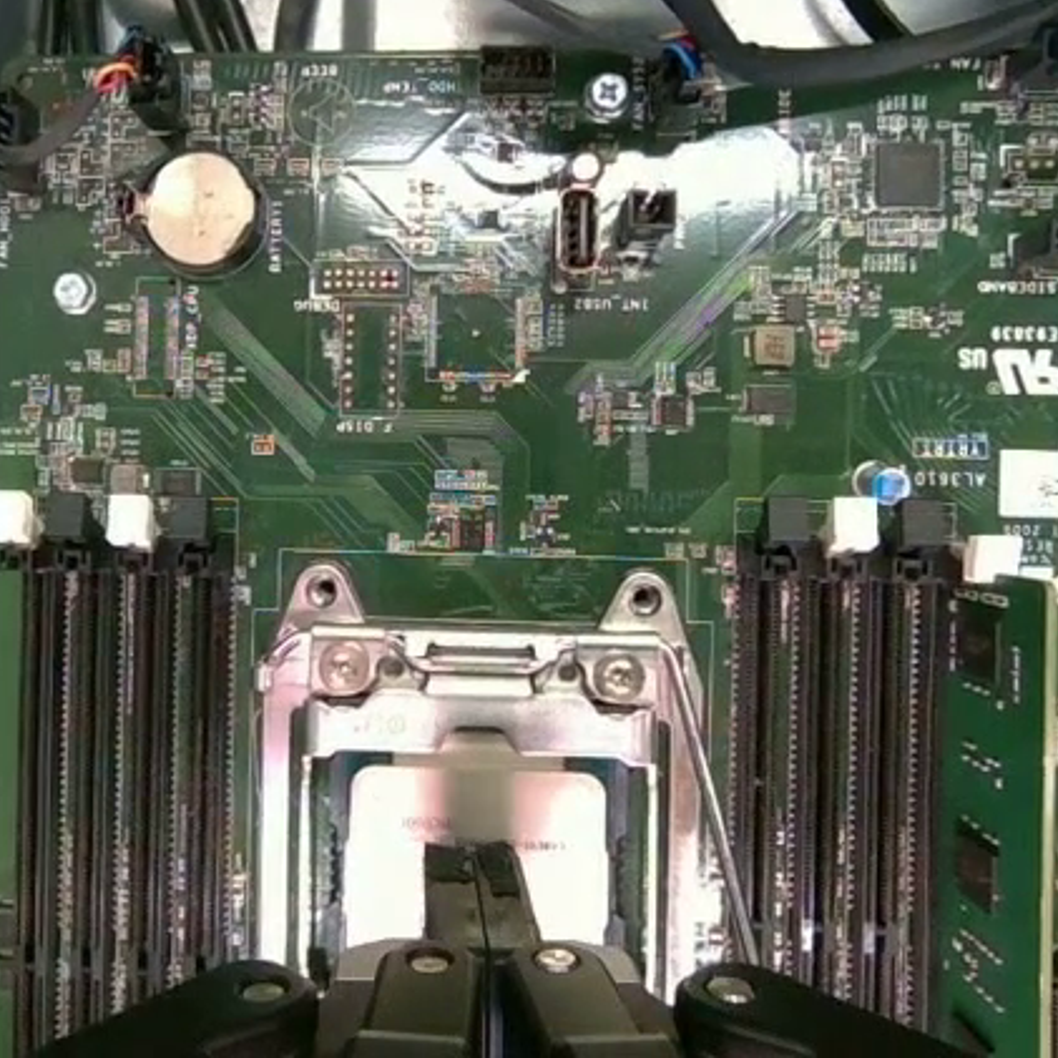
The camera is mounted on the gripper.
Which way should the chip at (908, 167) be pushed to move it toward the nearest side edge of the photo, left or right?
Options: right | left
right
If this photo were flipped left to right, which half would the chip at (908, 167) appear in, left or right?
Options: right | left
left
